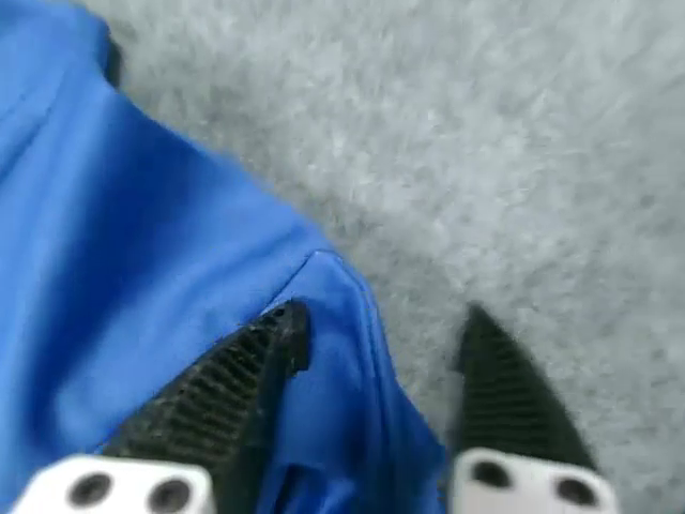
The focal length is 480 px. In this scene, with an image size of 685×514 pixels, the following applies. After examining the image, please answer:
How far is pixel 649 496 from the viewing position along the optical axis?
15.3cm

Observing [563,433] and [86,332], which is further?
[86,332]

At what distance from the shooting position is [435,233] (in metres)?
0.140

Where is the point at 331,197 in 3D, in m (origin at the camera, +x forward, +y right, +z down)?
(0.139, -0.001, -0.016)

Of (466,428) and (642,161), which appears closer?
(466,428)

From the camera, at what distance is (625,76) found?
0.134 m

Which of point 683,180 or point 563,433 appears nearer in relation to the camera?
point 563,433

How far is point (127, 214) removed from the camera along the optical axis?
13.2cm

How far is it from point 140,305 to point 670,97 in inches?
6.26

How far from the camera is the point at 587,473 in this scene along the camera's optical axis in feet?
0.248

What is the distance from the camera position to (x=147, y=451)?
0.082 meters

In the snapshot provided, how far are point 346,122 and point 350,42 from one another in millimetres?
21

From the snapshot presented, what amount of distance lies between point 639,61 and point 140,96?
138 mm

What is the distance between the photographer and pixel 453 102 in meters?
0.135

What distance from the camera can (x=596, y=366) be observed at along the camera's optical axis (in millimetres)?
146

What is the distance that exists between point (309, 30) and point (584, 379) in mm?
129

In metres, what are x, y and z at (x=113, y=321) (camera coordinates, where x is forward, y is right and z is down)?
(0.139, -0.063, 0.020)

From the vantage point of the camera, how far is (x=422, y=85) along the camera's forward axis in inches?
5.31

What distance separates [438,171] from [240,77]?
0.201 feet

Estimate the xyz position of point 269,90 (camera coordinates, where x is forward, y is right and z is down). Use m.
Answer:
(0.136, -0.018, -0.045)

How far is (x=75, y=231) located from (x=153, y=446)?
0.069m
